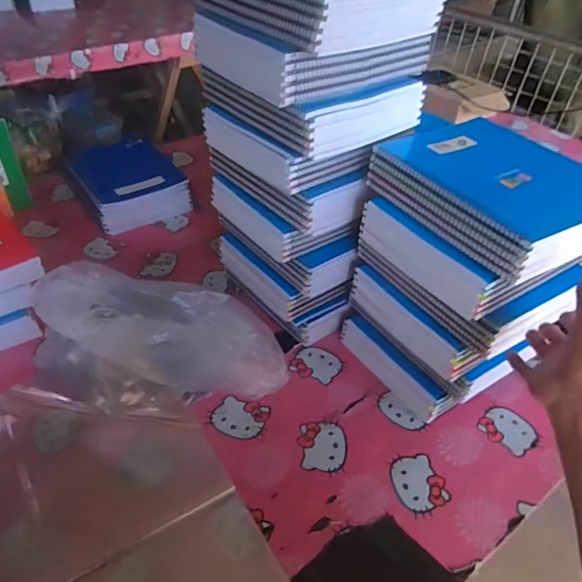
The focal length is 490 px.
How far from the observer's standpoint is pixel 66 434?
690 millimetres

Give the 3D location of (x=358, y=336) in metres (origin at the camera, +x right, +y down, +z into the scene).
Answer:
(0.115, 0.080, 0.825)

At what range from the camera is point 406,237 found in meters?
0.637

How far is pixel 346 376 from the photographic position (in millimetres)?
806

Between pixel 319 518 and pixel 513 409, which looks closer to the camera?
pixel 319 518

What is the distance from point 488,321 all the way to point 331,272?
0.263 metres

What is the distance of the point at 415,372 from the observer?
0.739 meters

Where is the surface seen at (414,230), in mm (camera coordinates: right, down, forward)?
(156, -75, 626)

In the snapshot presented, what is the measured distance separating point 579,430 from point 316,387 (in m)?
0.429

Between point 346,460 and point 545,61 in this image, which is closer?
point 346,460

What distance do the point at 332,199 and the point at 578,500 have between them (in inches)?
17.92

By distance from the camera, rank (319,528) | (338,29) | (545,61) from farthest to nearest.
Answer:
(545,61)
(319,528)
(338,29)

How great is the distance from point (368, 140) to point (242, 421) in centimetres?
44.2

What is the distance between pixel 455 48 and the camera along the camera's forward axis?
194.3 centimetres

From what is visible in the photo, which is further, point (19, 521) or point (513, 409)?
point (513, 409)

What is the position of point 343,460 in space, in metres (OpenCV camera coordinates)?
(0.076, 0.245, 0.691)

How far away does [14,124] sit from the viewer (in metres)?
2.173

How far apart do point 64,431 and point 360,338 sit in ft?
1.580

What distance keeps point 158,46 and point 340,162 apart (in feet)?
6.790

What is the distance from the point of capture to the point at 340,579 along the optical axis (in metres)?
0.572

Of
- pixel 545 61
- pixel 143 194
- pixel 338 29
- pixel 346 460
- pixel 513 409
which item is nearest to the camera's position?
pixel 338 29

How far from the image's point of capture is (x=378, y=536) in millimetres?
612

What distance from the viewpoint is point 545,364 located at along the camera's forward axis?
1.623 feet
